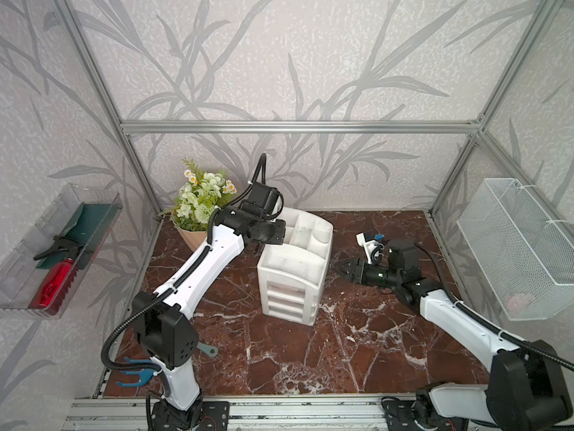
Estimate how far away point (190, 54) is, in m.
0.816
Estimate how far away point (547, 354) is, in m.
0.429
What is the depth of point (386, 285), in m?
0.719
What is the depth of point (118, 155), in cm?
98.8
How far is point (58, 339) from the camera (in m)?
0.735
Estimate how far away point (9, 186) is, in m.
0.598
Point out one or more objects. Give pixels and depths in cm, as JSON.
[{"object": "red brush in tray", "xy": [50, 296], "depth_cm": 56.6}, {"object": "green card in tray", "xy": [92, 221], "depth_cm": 77.5}, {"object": "black clamp in tray", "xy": [72, 248], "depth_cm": 66.6}, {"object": "white wire mesh basket", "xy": [541, 263], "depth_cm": 61.9}]
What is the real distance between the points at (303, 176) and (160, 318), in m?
0.792
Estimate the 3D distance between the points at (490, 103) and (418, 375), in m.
0.853
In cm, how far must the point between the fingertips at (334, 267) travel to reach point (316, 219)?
15.5
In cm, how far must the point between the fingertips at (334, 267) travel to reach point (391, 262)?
17.8
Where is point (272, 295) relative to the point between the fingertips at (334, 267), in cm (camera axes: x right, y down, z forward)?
-18.0, 8.2, 1.3
